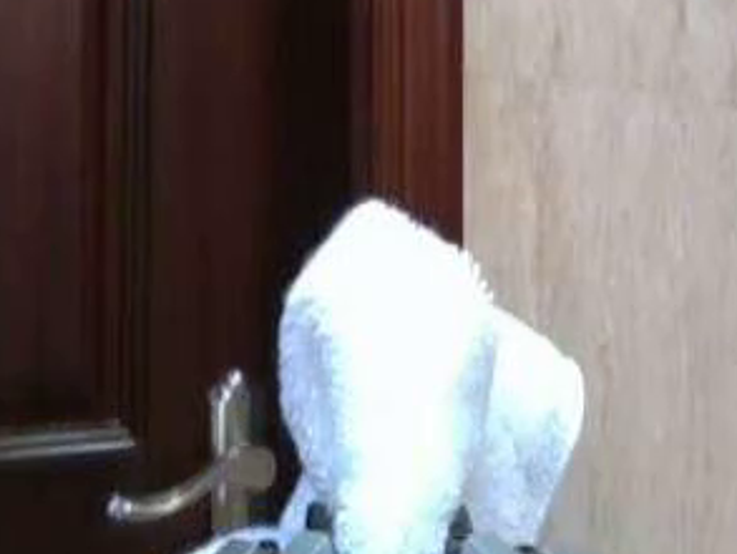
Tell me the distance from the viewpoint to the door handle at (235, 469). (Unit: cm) 60.5 centimetres, roughly.
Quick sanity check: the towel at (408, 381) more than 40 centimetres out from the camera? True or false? False
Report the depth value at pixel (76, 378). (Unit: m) It's roughly 0.579 metres from the lens.
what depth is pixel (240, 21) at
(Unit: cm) Its depth is about 62.7 centimetres.
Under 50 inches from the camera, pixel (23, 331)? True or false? True
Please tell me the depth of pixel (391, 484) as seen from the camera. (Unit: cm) It's about 18.2 centimetres away.
